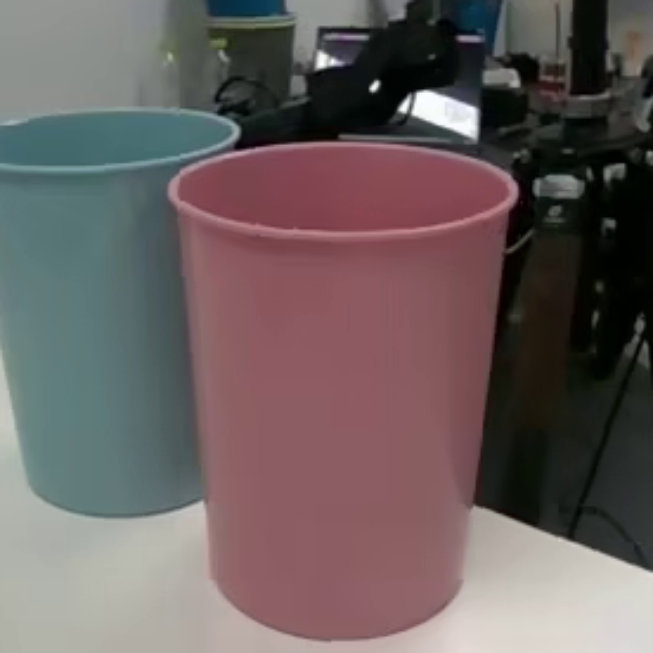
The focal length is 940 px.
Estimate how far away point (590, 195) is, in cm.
85.4
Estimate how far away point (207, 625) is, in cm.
50.0
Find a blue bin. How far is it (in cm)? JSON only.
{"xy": [81, 242], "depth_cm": 49.6}
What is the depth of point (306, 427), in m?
0.426
